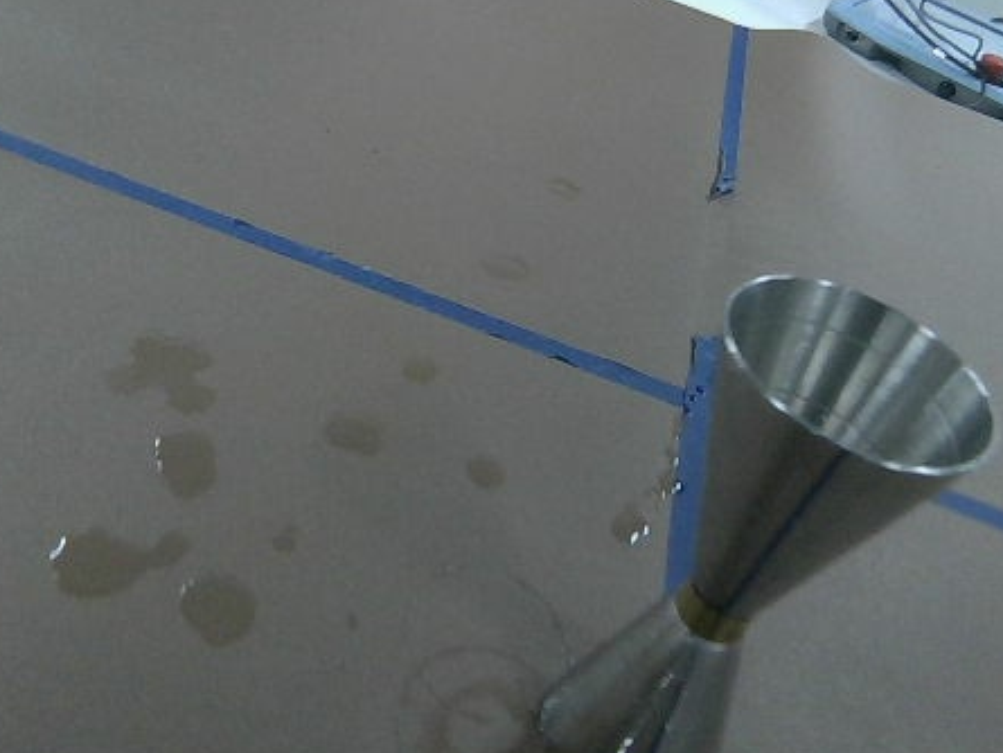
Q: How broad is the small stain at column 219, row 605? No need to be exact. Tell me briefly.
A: 0.02 meters, roughly.
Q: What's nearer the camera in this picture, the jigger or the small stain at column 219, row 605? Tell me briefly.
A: The jigger.
